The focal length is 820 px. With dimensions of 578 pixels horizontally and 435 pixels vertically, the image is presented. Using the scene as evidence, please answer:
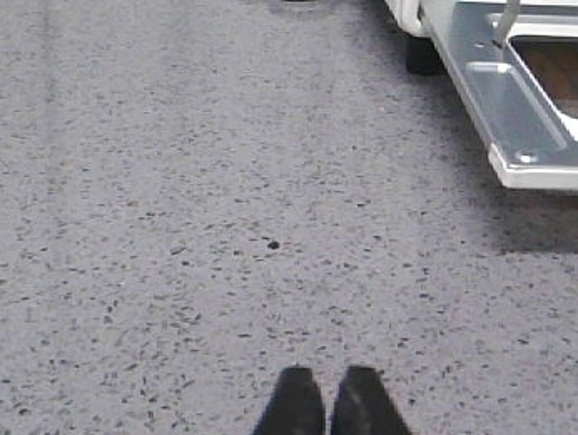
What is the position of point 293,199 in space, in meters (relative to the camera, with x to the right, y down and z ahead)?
(0.002, -0.006, 0.301)

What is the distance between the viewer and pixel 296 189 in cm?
30.7

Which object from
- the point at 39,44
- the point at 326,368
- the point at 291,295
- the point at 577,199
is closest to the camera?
the point at 326,368

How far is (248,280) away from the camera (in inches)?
10.09

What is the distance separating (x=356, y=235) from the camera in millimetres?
281

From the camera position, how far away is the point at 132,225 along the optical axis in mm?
281

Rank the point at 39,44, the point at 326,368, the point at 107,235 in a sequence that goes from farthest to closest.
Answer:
the point at 39,44 > the point at 107,235 > the point at 326,368

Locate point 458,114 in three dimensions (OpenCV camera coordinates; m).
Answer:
(0.078, -0.047, 0.375)

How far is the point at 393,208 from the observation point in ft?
0.977

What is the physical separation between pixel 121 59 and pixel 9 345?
21.9 centimetres

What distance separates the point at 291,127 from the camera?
1.163ft

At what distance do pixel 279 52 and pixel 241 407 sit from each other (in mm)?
263

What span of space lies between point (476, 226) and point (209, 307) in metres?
0.103

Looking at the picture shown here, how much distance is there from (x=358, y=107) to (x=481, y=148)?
0.204ft

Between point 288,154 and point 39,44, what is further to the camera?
point 39,44

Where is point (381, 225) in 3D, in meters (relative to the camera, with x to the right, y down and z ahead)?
(0.033, 0.003, 0.287)

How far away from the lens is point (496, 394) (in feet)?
0.712

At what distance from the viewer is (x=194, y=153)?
1.080 ft

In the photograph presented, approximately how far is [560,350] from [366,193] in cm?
10.0

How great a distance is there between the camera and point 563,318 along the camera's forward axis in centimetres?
24.6

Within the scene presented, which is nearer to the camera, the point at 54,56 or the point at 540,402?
the point at 540,402

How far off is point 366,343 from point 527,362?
0.147 ft

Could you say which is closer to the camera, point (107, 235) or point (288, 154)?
point (107, 235)
